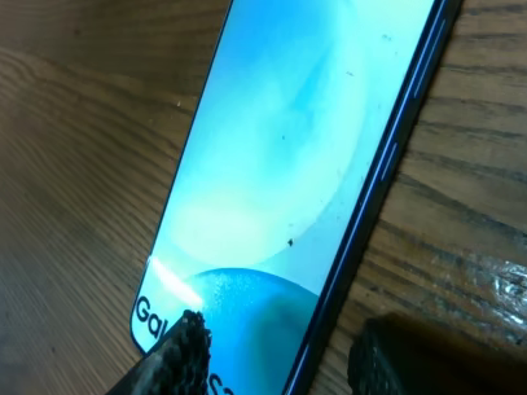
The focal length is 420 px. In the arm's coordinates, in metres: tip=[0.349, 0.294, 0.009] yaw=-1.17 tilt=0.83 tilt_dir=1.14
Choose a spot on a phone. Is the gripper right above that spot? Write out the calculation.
Phone: at (339, 17)
Going straight down, the gripper lands at: (324, 328)
Gap right in the picture: about 0.008 m
Gap up in the picture: about 0.080 m
Picture right, in the arm's axes = (cos(yaw), sin(yaw)) = (cos(-1.17), sin(-1.17)) = (0.390, -0.921)
Picture up, in the arm's axes = (-sin(yaw), cos(yaw)) = (0.921, 0.390)
Move = gap right * picture right + gap up * picture up = 0.008 * (0.390, -0.921) + 0.080 * (0.921, 0.390) = (0.077, 0.024) m
Target = tip + move = (0.349, 0.294) + (0.077, 0.024) = (0.426, 0.318) m
Distance to move = sqrt(0.077^2 + 0.024^2) = 0.081 m
Lined up (within 0.02 m)? 0.081 >= 0.02, so no
